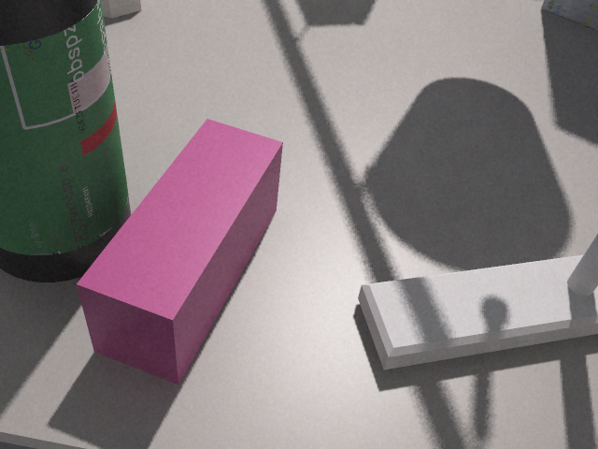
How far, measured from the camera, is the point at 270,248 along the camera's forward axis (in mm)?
248

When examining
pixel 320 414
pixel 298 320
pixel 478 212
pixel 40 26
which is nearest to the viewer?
pixel 40 26

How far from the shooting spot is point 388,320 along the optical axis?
0.215m

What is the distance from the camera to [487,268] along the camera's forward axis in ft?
0.773

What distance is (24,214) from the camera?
0.201 metres

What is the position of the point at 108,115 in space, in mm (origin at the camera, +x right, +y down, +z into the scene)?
(-60, -34, 200)

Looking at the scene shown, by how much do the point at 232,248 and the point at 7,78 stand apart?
86mm

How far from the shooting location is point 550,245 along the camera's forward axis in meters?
0.263

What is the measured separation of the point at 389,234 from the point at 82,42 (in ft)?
0.456

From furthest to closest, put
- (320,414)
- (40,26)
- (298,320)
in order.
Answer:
1. (298,320)
2. (320,414)
3. (40,26)

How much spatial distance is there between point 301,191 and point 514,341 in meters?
0.105

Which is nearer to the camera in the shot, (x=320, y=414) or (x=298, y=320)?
(x=320, y=414)

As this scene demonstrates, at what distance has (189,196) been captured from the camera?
0.212 m

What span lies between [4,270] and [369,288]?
0.131 metres

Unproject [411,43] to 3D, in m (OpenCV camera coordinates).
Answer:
(0.064, -0.103, 0.363)

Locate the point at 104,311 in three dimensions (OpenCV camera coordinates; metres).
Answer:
(-0.058, 0.026, 0.188)

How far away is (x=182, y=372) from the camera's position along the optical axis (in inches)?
8.06

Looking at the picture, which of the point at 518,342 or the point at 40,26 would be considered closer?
the point at 40,26

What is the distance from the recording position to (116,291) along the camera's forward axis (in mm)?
183

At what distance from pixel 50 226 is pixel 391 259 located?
12.5cm

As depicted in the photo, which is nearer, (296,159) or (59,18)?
(59,18)

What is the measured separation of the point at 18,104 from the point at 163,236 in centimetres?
5.6

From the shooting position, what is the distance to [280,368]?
212mm
